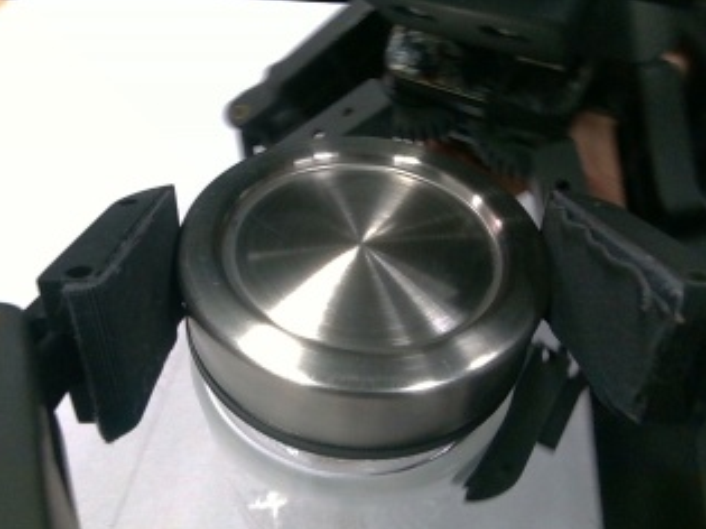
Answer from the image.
steel lid (x, y): (361, 290)
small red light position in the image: no small red light in view
straight-line distance the surface at (323, 187) to the surface at (160, 429): 7.0in
